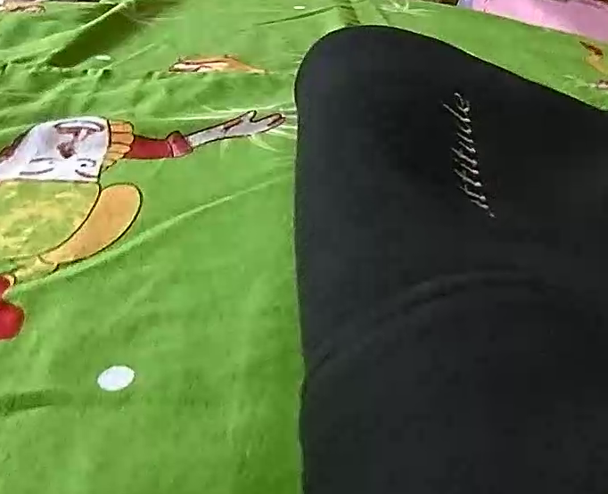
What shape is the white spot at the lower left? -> It is a roundish oval.
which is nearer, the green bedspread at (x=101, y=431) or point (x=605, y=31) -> That's the green bedspread at (x=101, y=431).
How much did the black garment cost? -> I can't tell its price from the photo.
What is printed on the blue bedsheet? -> The sheet is green, with cartoon figures.
